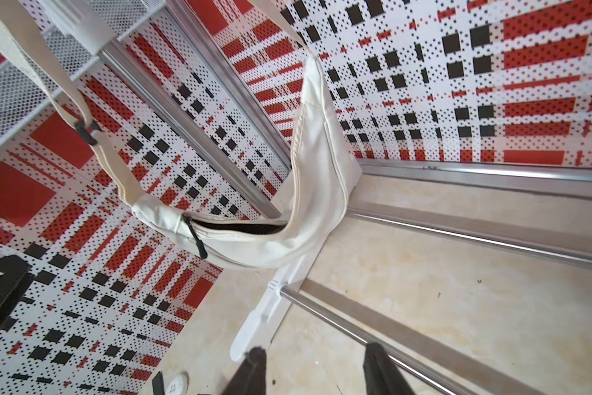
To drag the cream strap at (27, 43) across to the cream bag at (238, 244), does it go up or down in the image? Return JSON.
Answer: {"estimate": "down"}
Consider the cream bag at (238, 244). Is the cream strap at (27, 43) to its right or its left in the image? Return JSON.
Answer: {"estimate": "left"}
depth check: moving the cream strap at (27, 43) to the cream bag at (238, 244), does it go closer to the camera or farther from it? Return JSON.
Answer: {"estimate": "farther"}
